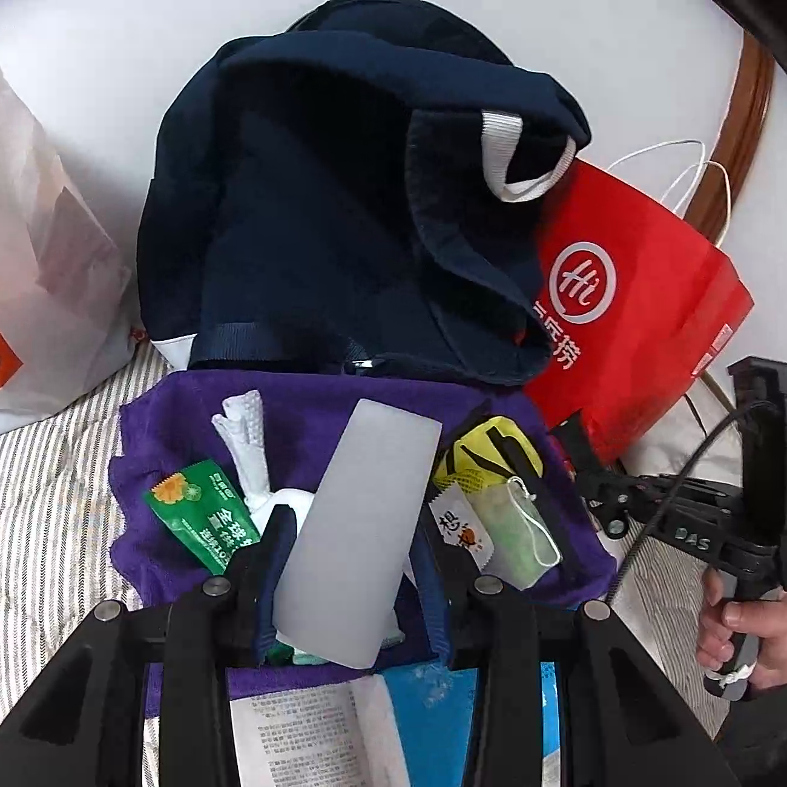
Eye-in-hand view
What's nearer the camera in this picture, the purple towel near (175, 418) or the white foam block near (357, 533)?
That would be the white foam block.
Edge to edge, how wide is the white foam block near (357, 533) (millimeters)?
Roughly 32 millimeters.
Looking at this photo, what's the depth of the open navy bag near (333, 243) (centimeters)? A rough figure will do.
About 29 centimeters from the camera.
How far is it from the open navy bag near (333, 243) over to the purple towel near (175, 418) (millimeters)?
I get 193 millimeters.
